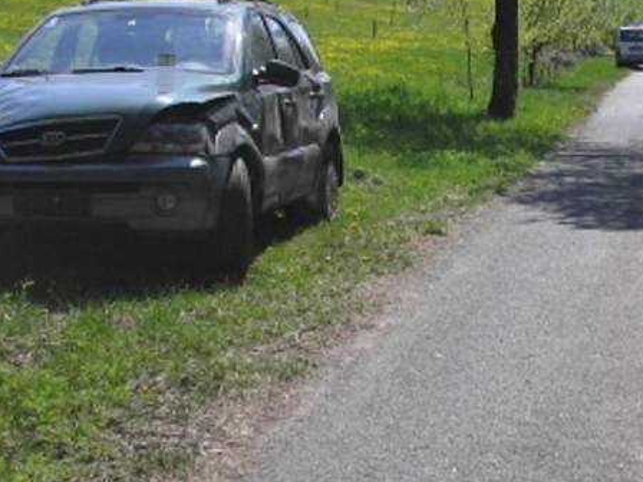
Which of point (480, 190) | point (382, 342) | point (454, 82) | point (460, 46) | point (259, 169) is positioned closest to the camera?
point (382, 342)

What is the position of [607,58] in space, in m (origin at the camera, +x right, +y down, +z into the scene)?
(16.91, -10.80, 72.96)

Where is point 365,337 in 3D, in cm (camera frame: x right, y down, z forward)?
(26, 56, 732)

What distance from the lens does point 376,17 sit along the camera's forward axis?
244 feet

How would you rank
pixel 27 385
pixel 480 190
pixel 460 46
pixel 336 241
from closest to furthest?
pixel 27 385
pixel 336 241
pixel 480 190
pixel 460 46

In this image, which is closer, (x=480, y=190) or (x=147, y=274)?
(x=147, y=274)

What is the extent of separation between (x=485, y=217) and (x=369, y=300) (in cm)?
433

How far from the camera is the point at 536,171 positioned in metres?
16.7

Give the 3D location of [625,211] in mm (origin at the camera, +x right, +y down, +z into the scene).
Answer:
(3156, -303, 12898)

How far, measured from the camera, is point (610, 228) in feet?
38.4

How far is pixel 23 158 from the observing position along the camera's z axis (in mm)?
7691

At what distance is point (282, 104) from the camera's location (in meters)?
9.44

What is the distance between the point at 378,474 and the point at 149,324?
7.68 feet

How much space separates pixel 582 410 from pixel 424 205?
7.16m

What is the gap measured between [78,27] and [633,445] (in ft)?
18.1

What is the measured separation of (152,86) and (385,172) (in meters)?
7.32

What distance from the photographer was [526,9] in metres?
35.2

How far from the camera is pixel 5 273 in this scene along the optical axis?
7990 mm

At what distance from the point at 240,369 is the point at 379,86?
22435 millimetres

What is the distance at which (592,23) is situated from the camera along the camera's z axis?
50904 millimetres

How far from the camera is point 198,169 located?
7.61m

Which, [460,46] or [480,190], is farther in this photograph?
[460,46]

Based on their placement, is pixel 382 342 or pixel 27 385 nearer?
pixel 27 385
